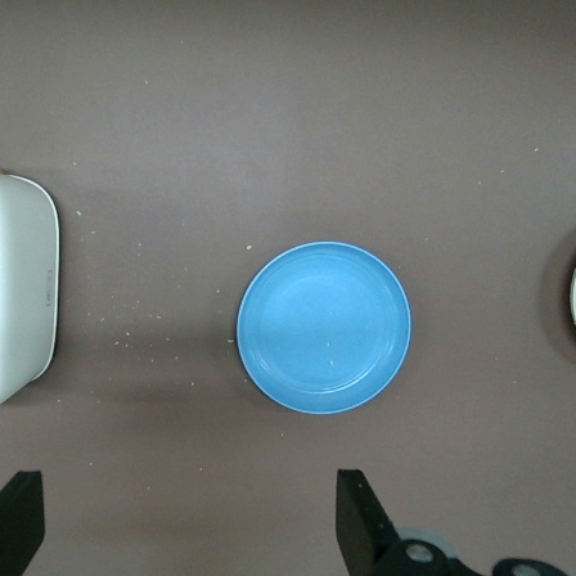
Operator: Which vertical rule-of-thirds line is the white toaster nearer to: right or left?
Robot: left
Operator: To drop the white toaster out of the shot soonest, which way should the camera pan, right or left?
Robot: right
